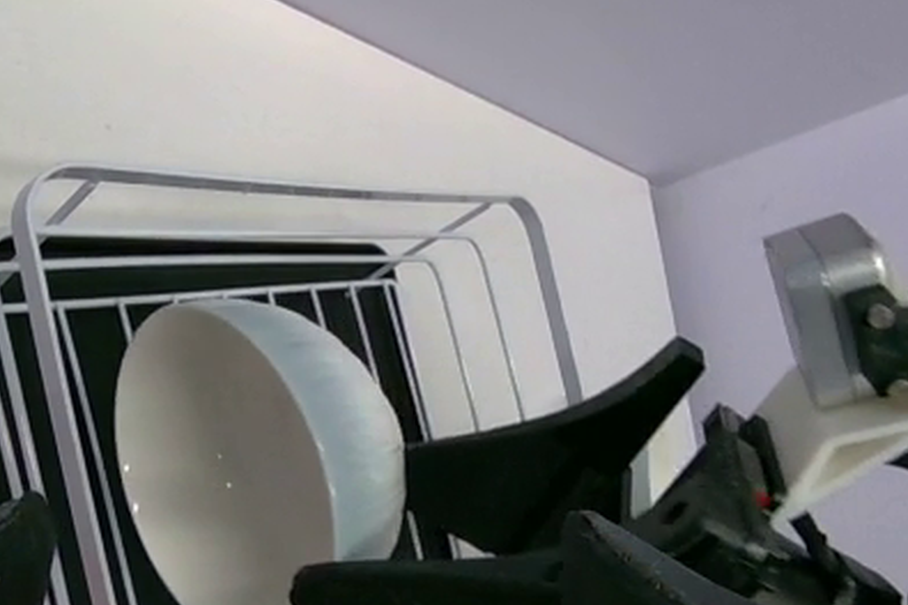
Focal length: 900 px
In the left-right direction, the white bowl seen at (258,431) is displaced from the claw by 20 mm left.
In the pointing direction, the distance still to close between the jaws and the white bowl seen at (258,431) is 93 mm.
